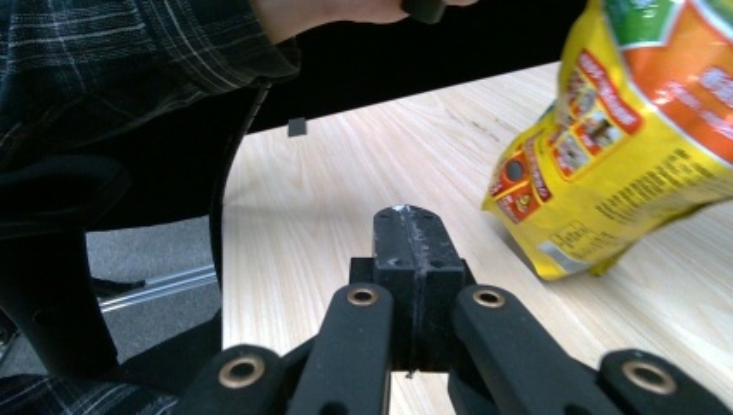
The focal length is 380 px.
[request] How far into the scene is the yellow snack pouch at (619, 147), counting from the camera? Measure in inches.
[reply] 5.9 inches.
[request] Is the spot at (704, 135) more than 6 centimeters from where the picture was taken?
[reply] Yes.
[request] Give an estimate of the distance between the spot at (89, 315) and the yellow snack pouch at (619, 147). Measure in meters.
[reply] 0.468 meters.
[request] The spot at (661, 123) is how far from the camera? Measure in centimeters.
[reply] 13.6 centimeters.
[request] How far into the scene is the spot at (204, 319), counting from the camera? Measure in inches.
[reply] 41.9 inches.
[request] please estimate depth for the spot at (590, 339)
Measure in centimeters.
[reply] 19.0 centimeters.
